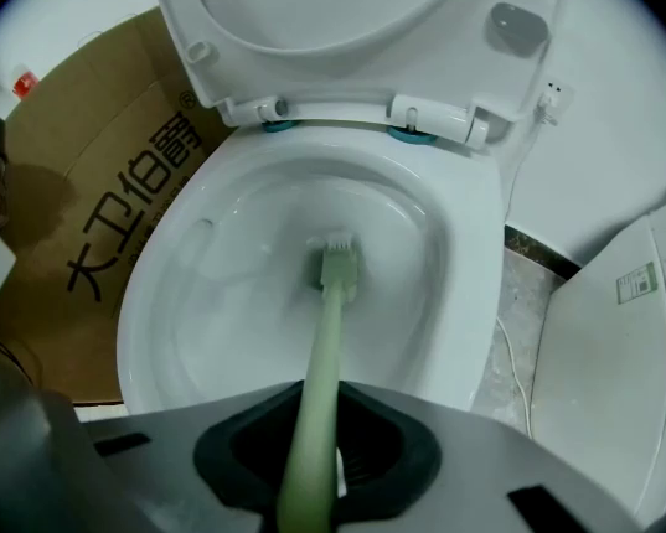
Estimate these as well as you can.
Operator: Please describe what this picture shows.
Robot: A gripper holds a pale green brush inside a white toilet bowl with its seat up, with a brown cardboard box to the left and a white box-like object to the right.
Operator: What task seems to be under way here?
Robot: Cleaning a toilet
Operator: is the point at <357, 171> behind the pale green plastic toilet brush @ <326, 336> depth-wise
Robot: Yes
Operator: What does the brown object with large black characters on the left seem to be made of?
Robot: Cardboard
